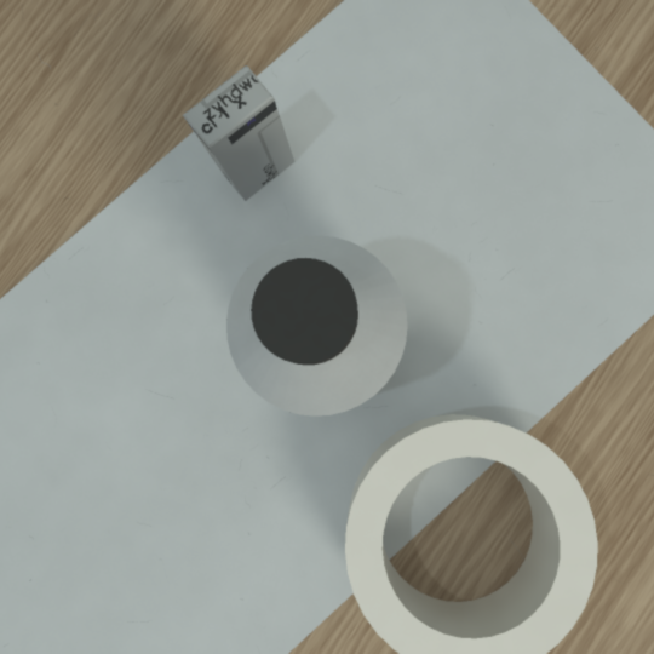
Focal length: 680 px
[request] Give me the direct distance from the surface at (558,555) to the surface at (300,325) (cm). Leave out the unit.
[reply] 17
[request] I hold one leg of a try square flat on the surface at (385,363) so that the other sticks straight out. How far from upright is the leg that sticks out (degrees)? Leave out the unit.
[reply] 59
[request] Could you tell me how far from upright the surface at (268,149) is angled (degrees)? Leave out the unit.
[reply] 0
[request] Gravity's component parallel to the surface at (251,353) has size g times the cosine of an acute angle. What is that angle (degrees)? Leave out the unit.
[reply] 31
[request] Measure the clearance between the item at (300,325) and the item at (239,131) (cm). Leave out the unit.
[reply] 5
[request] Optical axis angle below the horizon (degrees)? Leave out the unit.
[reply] 84
